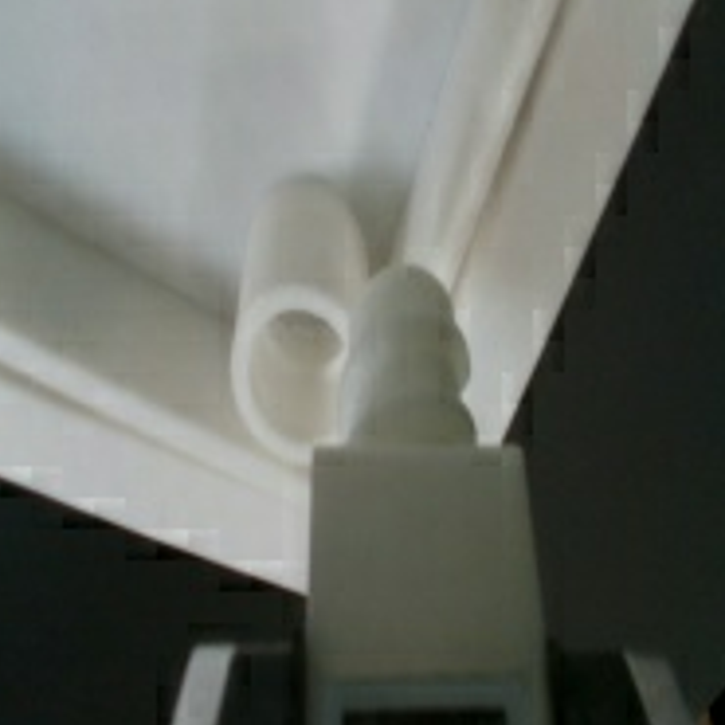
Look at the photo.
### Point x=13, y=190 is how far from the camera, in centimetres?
15.5 cm

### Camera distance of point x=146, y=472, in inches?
6.3 in

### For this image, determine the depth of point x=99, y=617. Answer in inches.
8.9 in

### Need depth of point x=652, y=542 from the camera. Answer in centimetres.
21.0 cm

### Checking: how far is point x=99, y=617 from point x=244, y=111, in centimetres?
13.3 cm

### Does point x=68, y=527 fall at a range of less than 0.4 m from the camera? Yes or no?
yes

